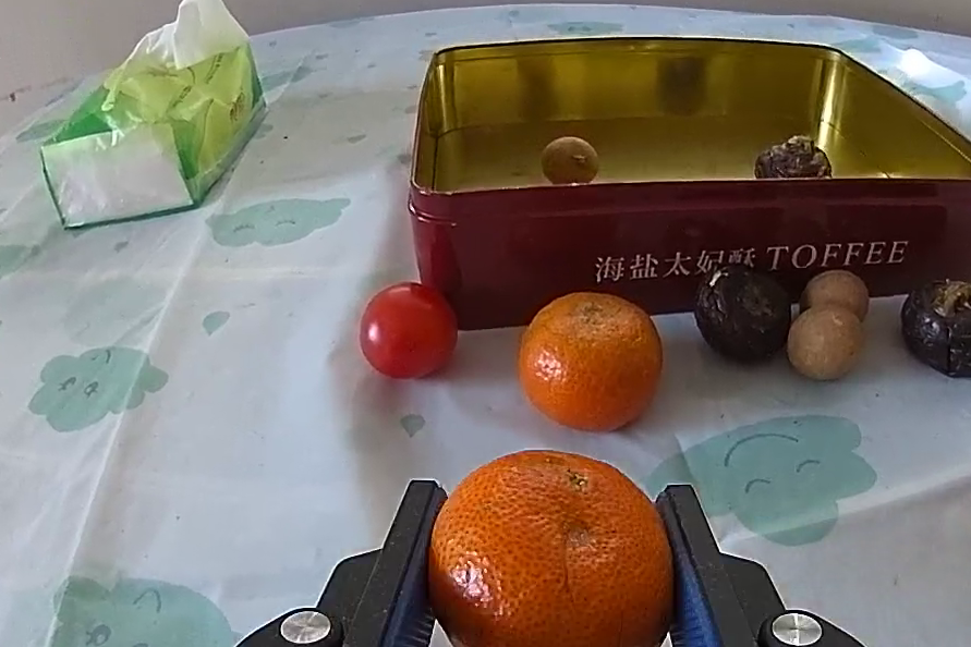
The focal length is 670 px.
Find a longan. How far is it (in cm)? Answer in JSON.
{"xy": [570, 159], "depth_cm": 29.3}
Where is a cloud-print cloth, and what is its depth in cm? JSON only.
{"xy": [108, 460], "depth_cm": 18.2}
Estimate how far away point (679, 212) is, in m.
0.212
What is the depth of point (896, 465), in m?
0.177
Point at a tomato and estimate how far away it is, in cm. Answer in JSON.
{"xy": [409, 329], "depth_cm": 20.0}
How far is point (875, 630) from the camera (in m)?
0.139
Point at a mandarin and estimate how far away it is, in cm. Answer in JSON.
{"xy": [553, 574], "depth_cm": 8.9}
